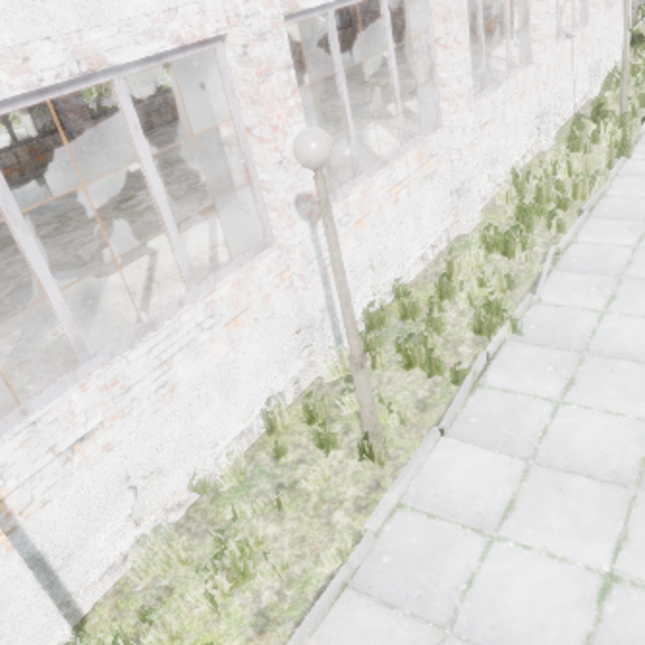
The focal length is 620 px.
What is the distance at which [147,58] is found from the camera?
5526 mm

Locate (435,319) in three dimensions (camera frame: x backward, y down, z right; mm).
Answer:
(-8200, -28, 1542)

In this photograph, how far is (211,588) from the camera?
533cm

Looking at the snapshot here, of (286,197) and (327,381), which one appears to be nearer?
(286,197)

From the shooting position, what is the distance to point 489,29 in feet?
71.6

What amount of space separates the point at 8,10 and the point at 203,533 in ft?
15.3

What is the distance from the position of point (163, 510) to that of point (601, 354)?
17.3 ft

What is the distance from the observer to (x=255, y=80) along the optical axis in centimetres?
617

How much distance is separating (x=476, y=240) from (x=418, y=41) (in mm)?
3235

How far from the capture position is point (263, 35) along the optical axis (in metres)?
6.14

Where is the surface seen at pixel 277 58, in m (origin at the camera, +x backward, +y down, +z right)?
(-6.34, -2.63, -0.43)

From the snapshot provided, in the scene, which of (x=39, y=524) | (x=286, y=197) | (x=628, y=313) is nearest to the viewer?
(x=39, y=524)

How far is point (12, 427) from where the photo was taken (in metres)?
5.02

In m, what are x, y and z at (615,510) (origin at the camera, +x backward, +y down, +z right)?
(-5.32, 1.70, 2.65)

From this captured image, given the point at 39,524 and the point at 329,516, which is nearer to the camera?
the point at 39,524

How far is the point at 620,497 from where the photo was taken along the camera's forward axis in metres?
5.43

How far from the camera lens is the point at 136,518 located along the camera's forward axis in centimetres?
599

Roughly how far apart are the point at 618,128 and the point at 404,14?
12865mm

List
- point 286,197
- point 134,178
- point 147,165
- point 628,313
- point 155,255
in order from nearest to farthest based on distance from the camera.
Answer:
point 147,165 < point 286,197 < point 628,313 < point 155,255 < point 134,178

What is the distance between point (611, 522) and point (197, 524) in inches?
156

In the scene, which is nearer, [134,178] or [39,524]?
[39,524]

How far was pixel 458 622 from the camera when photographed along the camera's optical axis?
4.77 meters

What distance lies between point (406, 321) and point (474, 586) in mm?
4383
